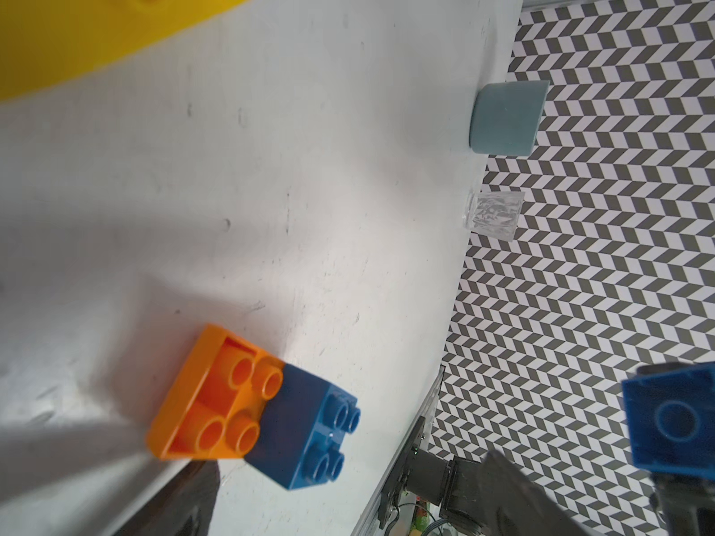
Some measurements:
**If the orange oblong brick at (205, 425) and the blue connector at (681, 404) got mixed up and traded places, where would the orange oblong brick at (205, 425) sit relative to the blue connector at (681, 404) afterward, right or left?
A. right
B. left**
A.

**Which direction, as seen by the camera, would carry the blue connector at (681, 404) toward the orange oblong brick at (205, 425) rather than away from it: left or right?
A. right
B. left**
B.

